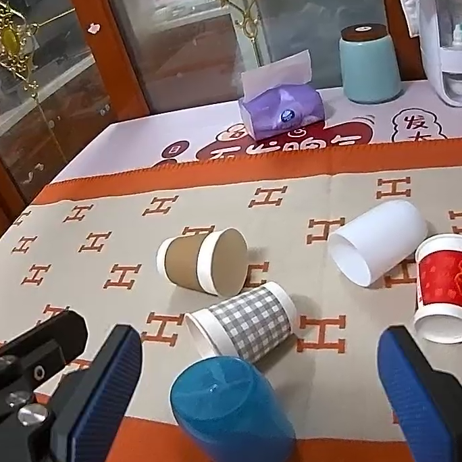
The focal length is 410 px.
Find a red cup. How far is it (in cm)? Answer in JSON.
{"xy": [448, 288], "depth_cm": 31.5}
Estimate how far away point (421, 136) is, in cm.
61.4
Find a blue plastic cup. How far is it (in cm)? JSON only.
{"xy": [232, 416], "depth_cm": 23.5}
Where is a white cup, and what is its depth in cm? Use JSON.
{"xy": [376, 240], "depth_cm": 38.9}
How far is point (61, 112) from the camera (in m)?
1.11
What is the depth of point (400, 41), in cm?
76.5
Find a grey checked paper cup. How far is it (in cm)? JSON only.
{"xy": [241, 321], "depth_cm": 34.1}
